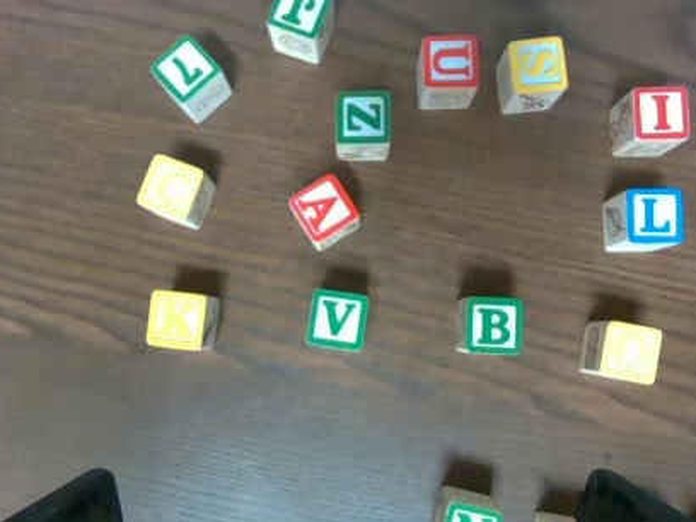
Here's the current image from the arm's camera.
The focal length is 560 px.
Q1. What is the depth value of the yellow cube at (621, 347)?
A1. about 29.4 cm

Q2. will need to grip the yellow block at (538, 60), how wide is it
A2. about 3.0 cm

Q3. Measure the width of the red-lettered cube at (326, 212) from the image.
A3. about 3.0 cm

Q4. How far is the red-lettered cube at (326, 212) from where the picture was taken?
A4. about 30.0 cm

